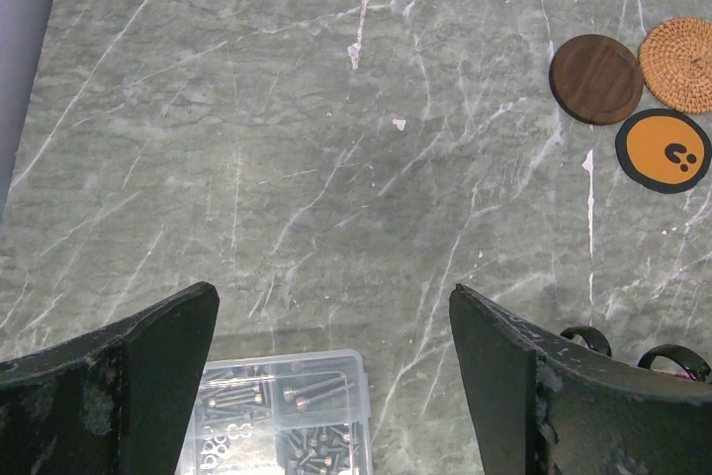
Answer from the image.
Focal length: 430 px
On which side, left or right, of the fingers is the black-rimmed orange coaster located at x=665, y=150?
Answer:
Should be right.
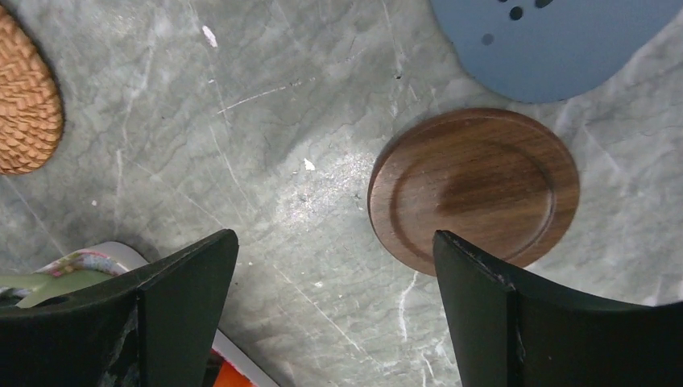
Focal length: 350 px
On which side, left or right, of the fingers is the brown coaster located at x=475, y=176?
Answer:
Should be right.
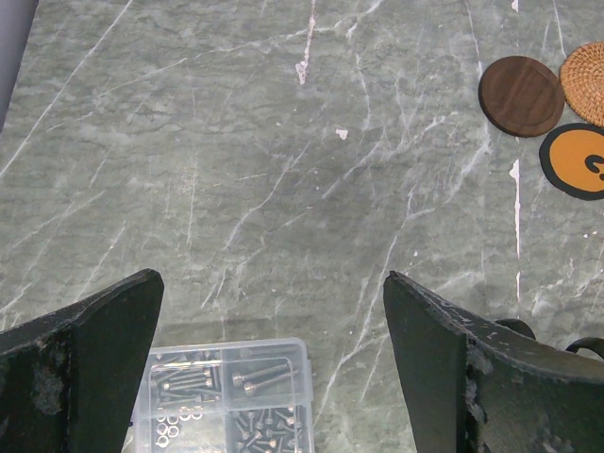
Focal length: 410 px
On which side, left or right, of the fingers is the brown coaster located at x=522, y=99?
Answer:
Should be right.
